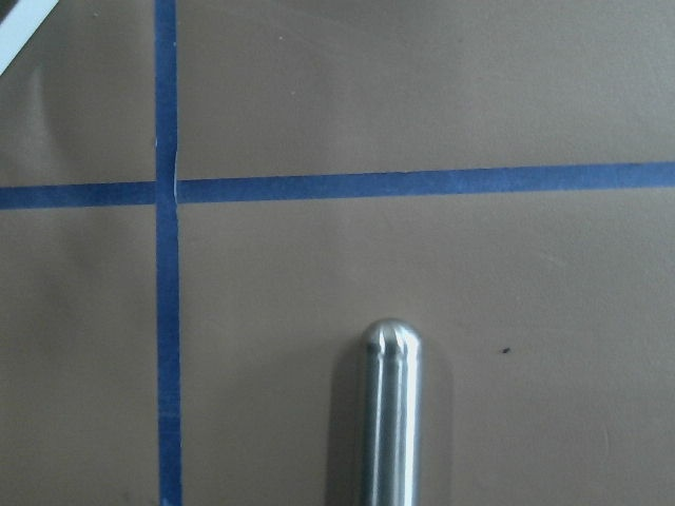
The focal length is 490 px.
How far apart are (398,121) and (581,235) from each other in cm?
8.4

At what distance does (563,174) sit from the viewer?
0.191 m

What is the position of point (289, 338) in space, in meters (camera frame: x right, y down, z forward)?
(-0.020, 0.034, 0.200)

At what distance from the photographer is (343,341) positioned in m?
0.198

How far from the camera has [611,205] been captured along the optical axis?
0.189 meters

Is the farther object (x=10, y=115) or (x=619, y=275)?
(x=10, y=115)

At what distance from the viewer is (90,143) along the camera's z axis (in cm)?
20.9

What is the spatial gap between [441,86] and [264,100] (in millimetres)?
72

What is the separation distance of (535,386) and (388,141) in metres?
0.112

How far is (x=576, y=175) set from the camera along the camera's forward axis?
7.50 inches

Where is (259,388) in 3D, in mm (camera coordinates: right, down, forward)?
(-32, 54, 201)

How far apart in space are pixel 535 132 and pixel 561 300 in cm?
6.7

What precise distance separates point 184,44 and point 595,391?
217 millimetres

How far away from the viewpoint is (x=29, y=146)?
0.211 meters

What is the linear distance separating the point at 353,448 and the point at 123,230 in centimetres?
13.1

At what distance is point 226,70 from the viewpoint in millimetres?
204

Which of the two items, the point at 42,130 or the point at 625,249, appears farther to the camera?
the point at 42,130

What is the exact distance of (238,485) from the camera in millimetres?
202

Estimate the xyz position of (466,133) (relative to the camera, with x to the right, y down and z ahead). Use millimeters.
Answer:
(51, -49, 194)

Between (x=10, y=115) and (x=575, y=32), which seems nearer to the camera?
(x=575, y=32)

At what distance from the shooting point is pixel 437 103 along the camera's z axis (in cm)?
19.6
